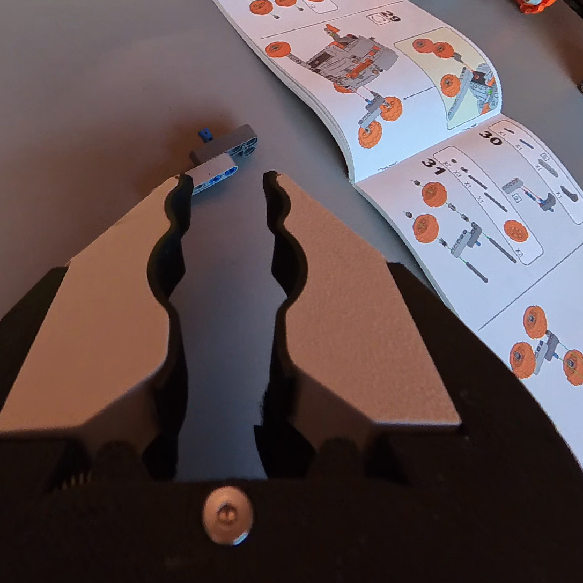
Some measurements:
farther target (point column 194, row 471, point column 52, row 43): Point column 52, row 43.
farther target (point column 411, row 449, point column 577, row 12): Point column 577, row 12.
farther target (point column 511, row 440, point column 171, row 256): Point column 171, row 256.
